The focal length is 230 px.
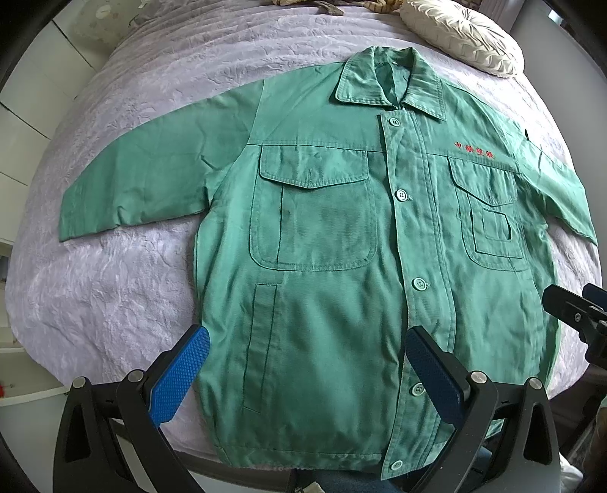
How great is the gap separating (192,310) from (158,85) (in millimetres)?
464

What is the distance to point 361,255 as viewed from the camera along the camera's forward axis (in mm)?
230

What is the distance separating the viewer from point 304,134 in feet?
0.89

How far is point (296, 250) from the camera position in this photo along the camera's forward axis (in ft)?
0.79

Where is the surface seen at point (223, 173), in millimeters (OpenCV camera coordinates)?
(-100, -103, 261)

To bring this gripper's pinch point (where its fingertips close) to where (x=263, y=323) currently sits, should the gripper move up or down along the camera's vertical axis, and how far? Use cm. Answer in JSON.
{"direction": "down", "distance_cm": 2.9}

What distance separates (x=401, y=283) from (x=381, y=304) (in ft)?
0.10

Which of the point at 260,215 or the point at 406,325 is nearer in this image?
the point at 406,325

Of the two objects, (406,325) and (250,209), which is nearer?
(406,325)

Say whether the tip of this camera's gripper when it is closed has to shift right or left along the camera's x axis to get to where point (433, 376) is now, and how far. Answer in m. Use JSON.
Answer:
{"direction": "right", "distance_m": 0.052}

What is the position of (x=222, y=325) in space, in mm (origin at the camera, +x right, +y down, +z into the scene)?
(-83, 69, 220)

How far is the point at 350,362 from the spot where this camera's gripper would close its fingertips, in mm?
99

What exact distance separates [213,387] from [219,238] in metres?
0.16

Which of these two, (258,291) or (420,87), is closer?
(258,291)

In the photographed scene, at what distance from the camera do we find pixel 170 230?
0.27 meters

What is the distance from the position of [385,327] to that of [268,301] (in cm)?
11.5

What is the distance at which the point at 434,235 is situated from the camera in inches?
9.27

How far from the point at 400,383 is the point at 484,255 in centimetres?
18.3

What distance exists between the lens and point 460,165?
249 millimetres

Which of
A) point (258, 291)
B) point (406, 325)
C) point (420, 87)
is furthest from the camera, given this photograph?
point (420, 87)

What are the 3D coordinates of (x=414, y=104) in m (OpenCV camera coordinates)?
(0.161, -0.225, 0.261)

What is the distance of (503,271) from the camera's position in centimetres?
20.9

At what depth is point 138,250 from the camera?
262 mm

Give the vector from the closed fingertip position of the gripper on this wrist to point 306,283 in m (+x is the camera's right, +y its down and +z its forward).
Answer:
(0.002, -0.010, 0.093)

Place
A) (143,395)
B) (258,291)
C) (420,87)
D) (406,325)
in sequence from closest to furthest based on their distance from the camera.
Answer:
(143,395), (406,325), (258,291), (420,87)

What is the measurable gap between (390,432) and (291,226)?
0.24 metres

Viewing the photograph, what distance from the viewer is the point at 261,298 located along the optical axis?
0.742ft
